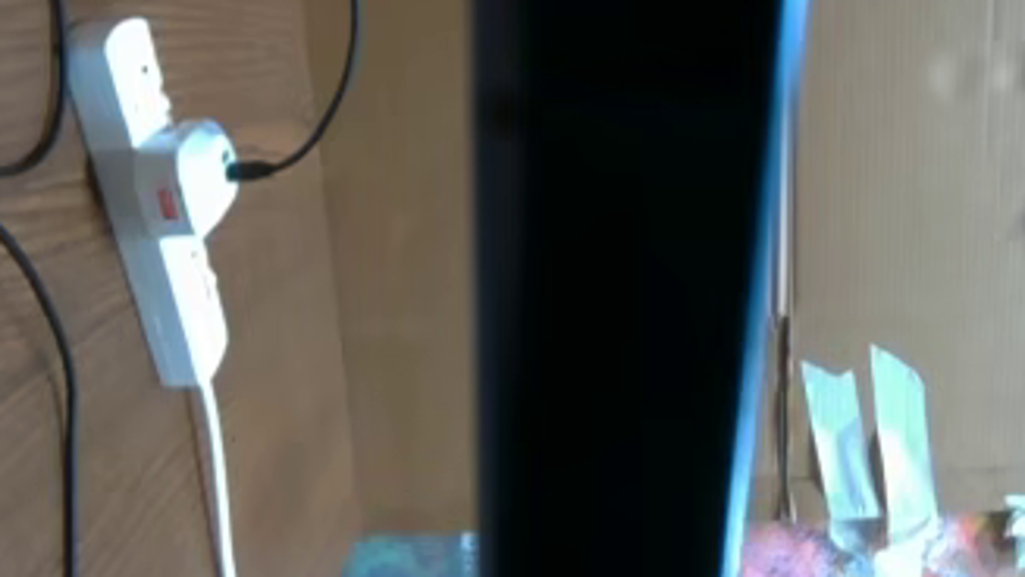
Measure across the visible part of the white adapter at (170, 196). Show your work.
Physical span ≈ 6.3 cm
Edge pixels: (108, 215), (228, 179)
Apparent span = sqrt((228 - 108)^2 + (215 - 179)^2) = 125 px
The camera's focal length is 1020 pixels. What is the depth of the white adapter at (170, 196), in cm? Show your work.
Distance = focal length * physical span / apparent span = 1020 * 6.3 / 125 = 51.4 cm
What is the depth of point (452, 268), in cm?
101.1
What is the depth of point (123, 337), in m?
0.540
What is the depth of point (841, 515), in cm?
107.3
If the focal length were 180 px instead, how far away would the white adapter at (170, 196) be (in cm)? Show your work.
Distance = focal length * physical span / apparent span = 180 * 6.3 / 125 = 9.1 cm
